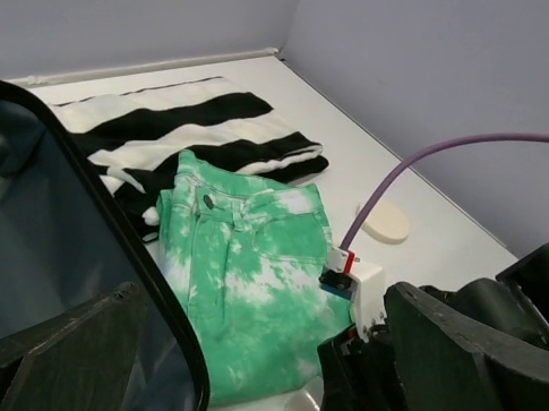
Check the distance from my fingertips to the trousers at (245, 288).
34.1 centimetres from the fingertips.
